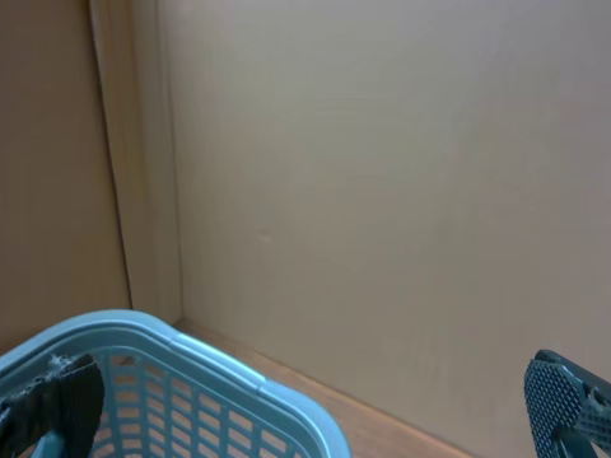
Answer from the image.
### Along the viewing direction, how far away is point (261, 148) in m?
~0.571 m

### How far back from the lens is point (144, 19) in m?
~0.556 m

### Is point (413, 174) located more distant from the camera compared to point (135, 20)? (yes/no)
no

